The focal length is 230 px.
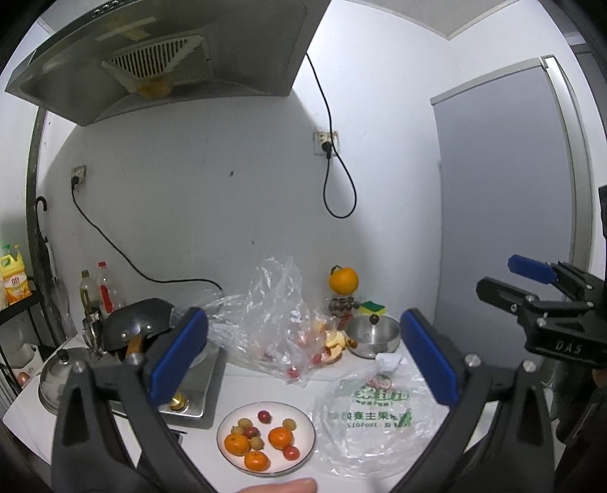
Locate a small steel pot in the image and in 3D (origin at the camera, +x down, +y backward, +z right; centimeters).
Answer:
(373, 335), at (24.6, -57.7, 19.5)

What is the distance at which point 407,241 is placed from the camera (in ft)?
2.957

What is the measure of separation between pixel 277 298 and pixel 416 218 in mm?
701

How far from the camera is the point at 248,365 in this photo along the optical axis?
56.3 centimetres

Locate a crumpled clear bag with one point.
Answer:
(273,325)

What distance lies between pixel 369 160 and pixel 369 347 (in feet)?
2.155

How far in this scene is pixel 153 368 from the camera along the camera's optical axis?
62 millimetres

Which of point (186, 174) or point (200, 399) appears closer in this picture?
point (200, 399)

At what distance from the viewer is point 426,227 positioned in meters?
0.915

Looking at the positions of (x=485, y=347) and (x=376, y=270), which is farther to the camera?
(x=376, y=270)

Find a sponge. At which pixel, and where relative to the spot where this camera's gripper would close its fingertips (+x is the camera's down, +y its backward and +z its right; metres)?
(373, 306), offset (0.204, -0.725, 0.280)

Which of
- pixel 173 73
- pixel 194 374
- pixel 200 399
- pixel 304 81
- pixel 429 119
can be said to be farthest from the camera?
pixel 429 119

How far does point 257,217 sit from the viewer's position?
0.764m

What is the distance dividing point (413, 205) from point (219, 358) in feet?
3.009

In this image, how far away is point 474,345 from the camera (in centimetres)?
54.3

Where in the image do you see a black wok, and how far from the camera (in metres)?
[136, 322], 0.464 metres

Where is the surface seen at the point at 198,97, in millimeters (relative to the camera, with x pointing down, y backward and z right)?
(-524, -644, -365)

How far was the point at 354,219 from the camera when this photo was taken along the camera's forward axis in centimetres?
83.7

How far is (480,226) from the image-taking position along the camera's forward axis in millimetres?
531

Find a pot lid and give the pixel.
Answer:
(56, 375)

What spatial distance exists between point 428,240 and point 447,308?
350 mm

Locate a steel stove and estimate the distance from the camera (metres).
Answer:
[193, 391], 0.354 metres

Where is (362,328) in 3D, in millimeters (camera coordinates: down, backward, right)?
(236, -614, 173)
